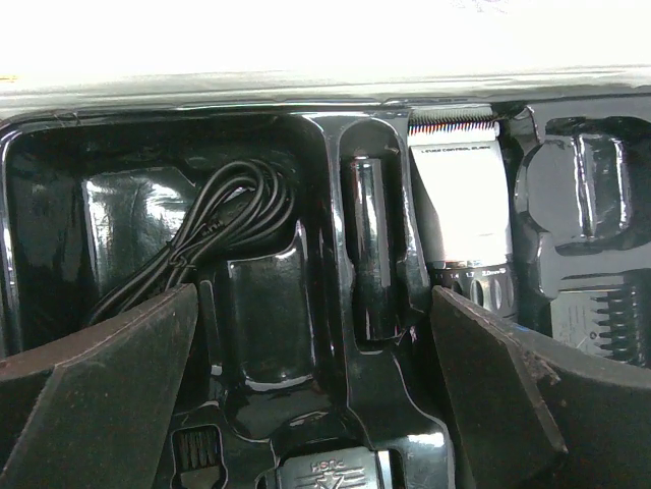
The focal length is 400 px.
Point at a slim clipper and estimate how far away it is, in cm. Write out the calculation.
Location: (460, 175)
Edge pixels: (417, 218), (509, 208)
Apparent size = √((509 − 417)² + (218 − 208)²) = 93 px
Actual size ≈ 3.6 cm
Distance from the camera = focal length × actual size ÷ apparent size = 400 × 3.6 ÷ 93 = 15.5 cm
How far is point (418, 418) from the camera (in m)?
0.138
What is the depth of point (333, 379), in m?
0.143
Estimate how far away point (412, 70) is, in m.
0.134
